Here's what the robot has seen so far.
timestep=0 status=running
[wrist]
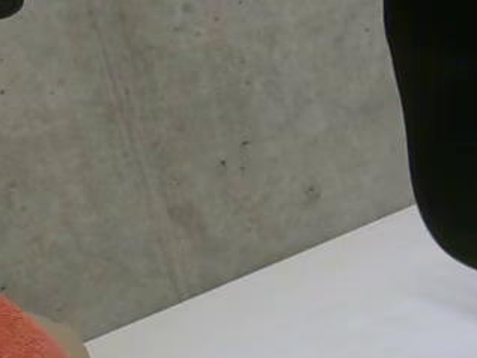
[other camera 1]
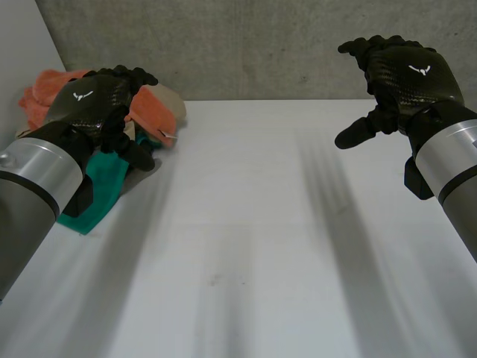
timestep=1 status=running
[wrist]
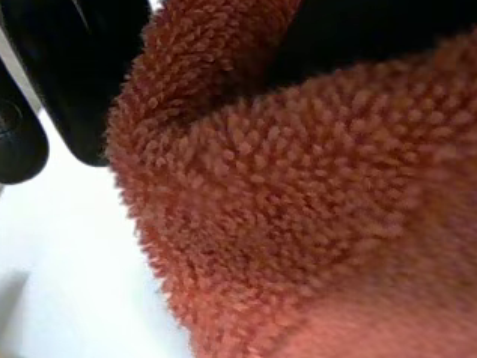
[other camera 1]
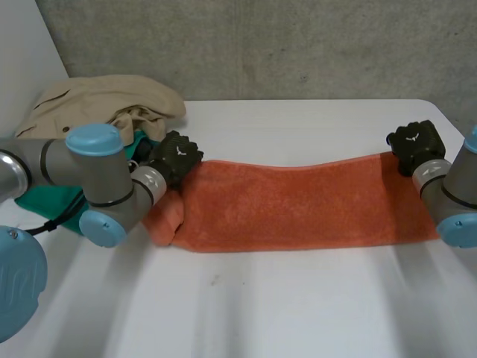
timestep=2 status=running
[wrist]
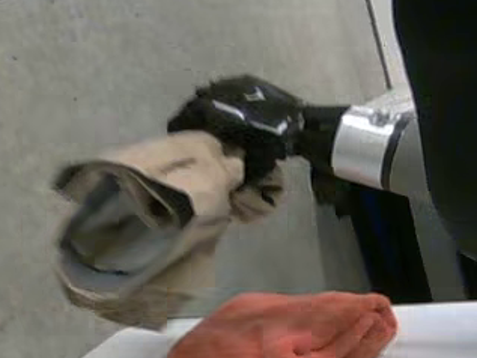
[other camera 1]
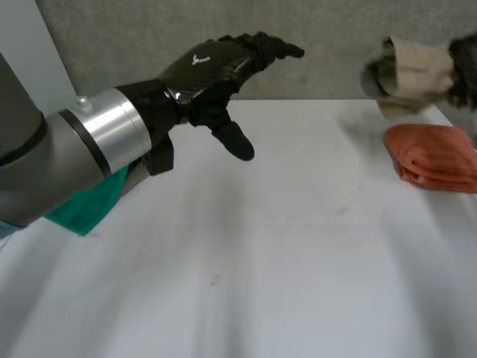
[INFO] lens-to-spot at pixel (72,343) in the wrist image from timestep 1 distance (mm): 271
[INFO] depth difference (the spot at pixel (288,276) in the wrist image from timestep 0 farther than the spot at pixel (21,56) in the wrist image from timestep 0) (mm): 101
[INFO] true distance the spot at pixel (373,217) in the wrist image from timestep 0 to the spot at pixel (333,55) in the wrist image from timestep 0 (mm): 239
